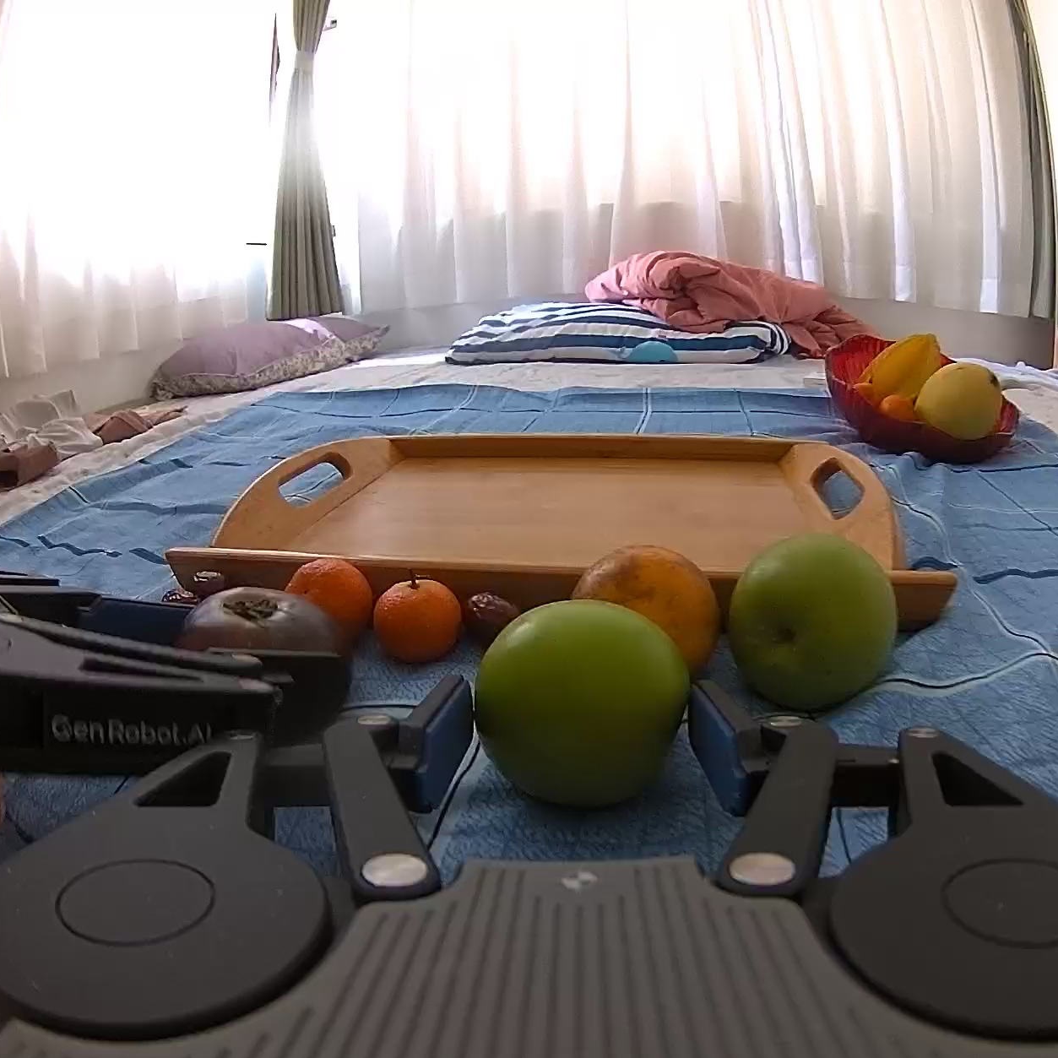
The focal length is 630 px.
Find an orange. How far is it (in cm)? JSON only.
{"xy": [417, 619], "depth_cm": 22.8}
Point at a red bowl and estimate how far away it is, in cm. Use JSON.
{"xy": [849, 360], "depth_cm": 62.6}
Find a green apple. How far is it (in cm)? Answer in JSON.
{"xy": [811, 607], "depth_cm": 18.8}
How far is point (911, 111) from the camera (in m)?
1.32
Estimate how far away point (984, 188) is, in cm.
135.7
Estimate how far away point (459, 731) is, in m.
0.12
